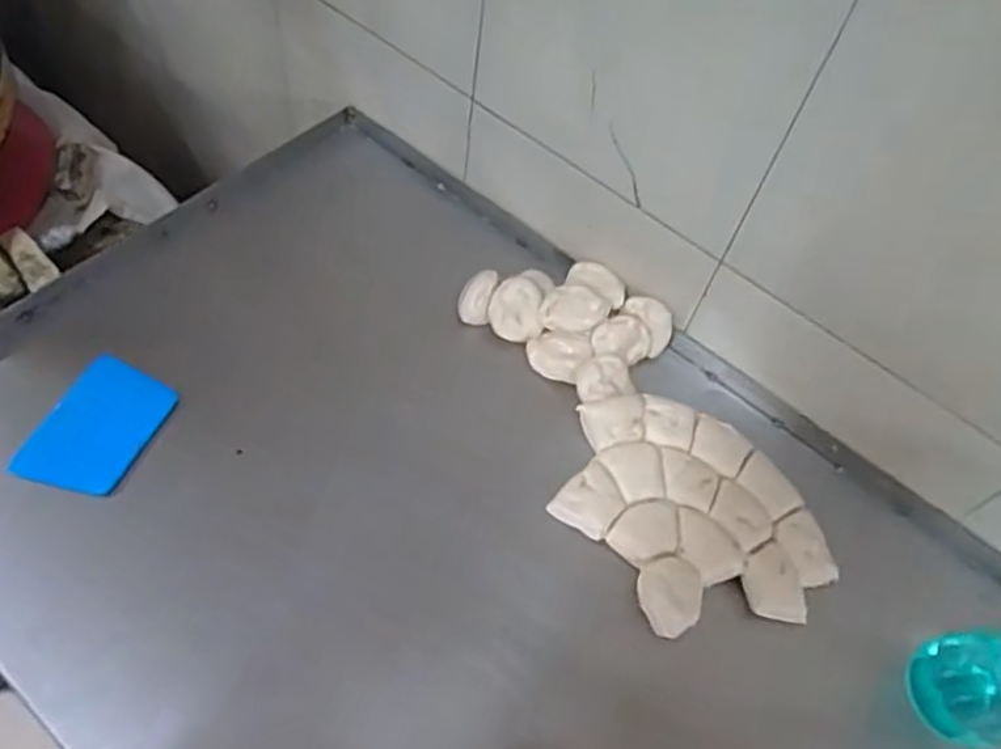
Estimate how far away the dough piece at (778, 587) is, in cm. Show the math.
Opposite edges: (771, 541), (799, 624)
Actual size ≈ 7.5 cm
Size in pixels = sqrt((799 - 771)^2 + (624 - 541)^2) = 88 px
Focal length ≈ 790 px
Depth = focal length * actual size / size in pixels = 790 * 7.5 / 88 = 67.3 cm
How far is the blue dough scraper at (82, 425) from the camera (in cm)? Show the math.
Opposite edges: (136, 368), (48, 486)
Actual size ≈ 12.9 cm
Size in pixels = sqrt((136 - 48)^2 + (486 - 368)^2) = 147 px
Depth = focal length * actual size / size in pixels = 790 * 12.9 / 147 = 69.3 cm
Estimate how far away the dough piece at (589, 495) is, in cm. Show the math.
Opposite edges: (600, 463), (561, 522)
Actual size ≈ 6.3 cm
Size in pixels = sqrt((600 - 561)^2 + (522 - 463)^2) = 71 px
Depth = focal length * actual size / size in pixels = 790 * 6.3 / 71 = 70.1 cm
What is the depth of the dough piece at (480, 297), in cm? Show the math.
Opposite edges: (486, 269), (471, 326)
Actual size ≈ 6.0 cm
Size in pixels = sqrt((486 - 471)^2 + (326 - 269)^2) = 59 px
Depth = focal length * actual size / size in pixels = 790 * 6.0 / 59 = 80.3 cm
